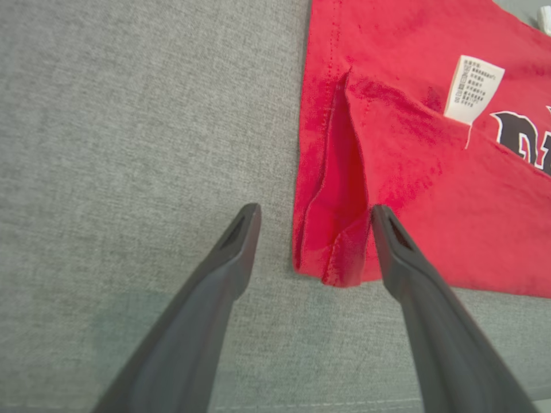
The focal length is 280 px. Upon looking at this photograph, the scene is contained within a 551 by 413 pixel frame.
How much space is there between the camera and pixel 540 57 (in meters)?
0.20

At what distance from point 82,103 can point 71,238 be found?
0.156 feet

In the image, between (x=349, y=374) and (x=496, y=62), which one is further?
(x=496, y=62)

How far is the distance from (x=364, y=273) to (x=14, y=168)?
135 millimetres

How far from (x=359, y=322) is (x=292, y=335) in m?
0.03

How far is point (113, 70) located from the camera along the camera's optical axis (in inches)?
4.25

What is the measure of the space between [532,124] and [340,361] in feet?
0.71

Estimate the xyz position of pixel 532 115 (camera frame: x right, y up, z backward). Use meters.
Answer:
(0.198, 0.070, -0.186)

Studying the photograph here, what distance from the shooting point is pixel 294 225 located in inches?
4.86

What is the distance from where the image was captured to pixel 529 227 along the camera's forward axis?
0.17 metres

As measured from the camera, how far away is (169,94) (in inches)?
4.45

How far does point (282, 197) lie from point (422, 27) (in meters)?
0.15

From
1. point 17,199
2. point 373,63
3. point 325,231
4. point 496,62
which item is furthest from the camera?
point 496,62

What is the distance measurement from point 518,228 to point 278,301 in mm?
167

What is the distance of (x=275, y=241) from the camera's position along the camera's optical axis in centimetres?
12.1

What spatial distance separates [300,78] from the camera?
0.13 metres

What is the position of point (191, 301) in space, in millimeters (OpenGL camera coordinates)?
(-19, -22, -67)

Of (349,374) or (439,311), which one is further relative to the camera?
(349,374)

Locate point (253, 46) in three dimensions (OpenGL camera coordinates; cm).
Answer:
(-1.0, 7.4, -12.7)

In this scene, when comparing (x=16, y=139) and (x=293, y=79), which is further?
(x=293, y=79)

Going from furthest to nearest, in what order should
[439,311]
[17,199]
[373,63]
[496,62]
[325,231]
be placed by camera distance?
[496,62]
[373,63]
[325,231]
[17,199]
[439,311]

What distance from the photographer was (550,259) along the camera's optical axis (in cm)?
17.3

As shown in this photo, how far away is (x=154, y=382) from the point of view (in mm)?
55
